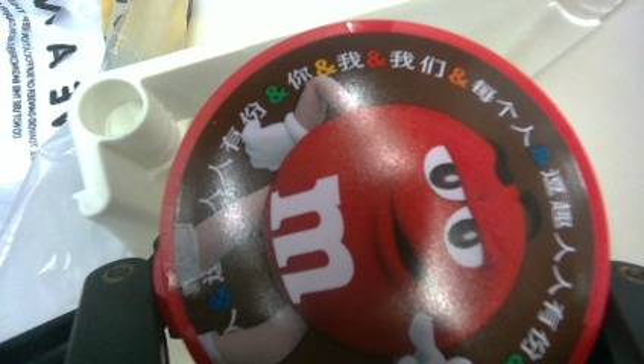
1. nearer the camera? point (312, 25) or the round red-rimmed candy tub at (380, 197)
round red-rimmed candy tub at (380, 197)
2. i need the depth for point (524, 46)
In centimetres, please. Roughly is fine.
15
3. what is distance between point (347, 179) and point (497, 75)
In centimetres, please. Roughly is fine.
4
